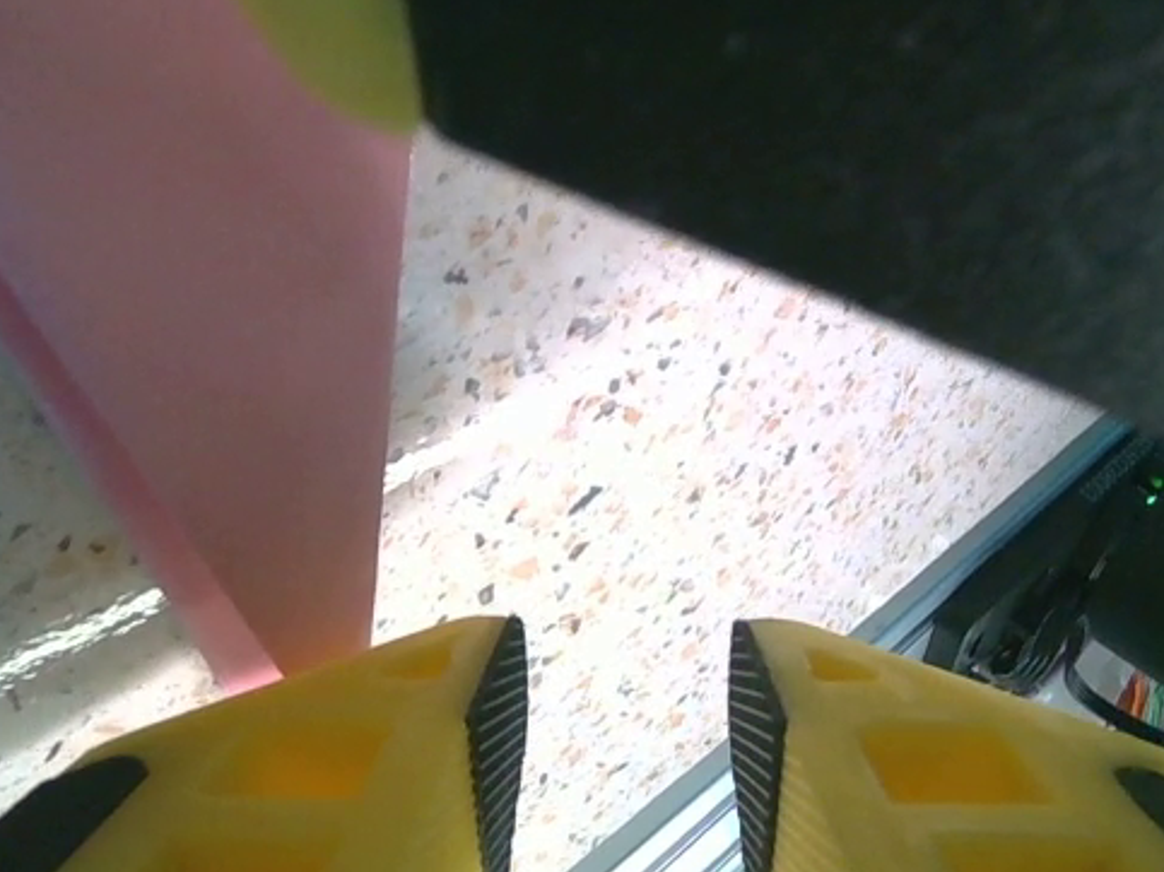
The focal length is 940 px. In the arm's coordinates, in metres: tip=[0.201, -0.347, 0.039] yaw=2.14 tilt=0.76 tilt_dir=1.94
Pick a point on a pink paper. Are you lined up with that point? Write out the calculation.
Pink paper: at (172, 232)
Spot straight below the gripper: (461, 503)
Error right in the image ≈ -0.022 m
Error up in the image ≈ 0.045 m
Image right, in the arm's axes = (cos(yaw), sin(yaw)) = (cos(2.14), sin(2.14)) = (-0.539, 0.842)
Image up, in the arm's axes = (-sin(yaw), cos(yaw)) = (-0.842, -0.539)
Move = error right × image right + error up × image up = -0.022 × (-0.539, 0.842) + 0.045 × (-0.842, -0.539) = (-0.026, -0.043) m
New position = tip + move = (0.201, -0.347) + (-0.026, -0.043) = (0.175, -0.390) m
Length of the move = √((-0.026)² + (-0.043)²) = 0.050 m
Lined up (within 0.02 m)? 0.050 ≥ 0.02, so no
